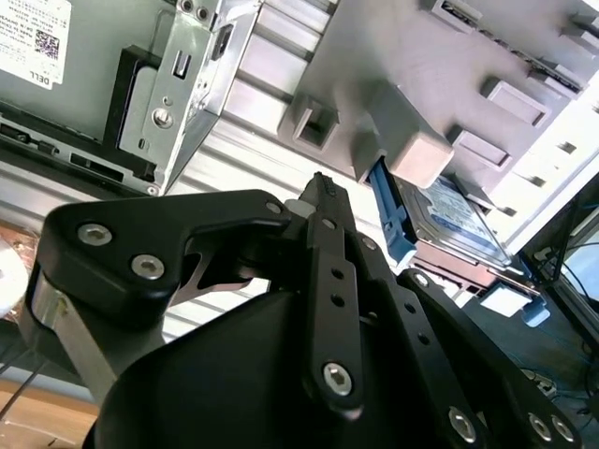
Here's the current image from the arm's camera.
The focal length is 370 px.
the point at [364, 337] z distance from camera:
9 cm
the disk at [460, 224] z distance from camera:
27 cm
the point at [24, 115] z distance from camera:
18 cm
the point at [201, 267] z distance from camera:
10 cm
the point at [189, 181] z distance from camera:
38 cm
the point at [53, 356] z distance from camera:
8 cm
